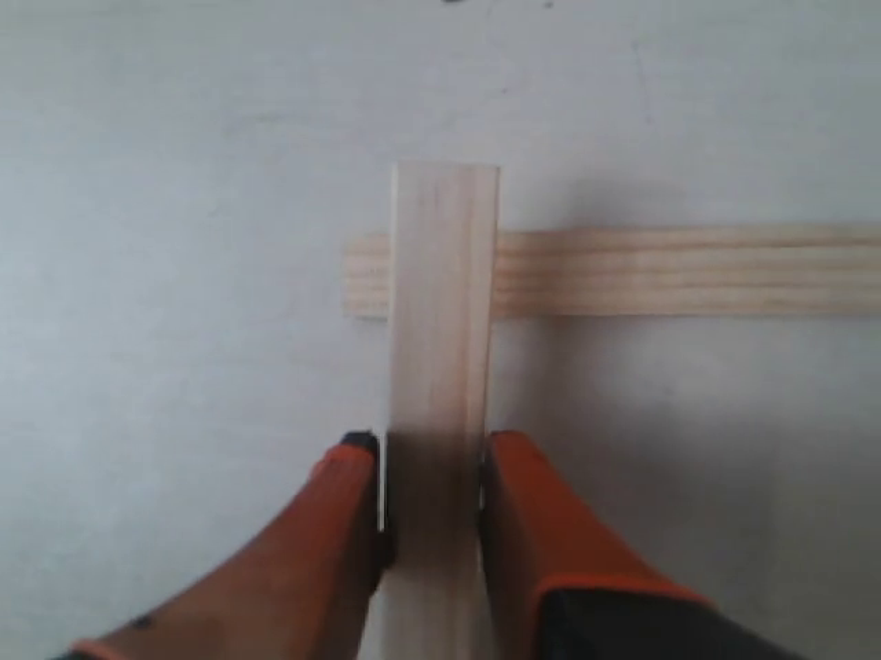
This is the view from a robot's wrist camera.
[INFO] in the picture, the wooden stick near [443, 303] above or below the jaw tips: Above.
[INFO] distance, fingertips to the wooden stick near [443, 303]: 1.3 inches.
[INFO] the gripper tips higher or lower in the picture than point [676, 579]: Higher.
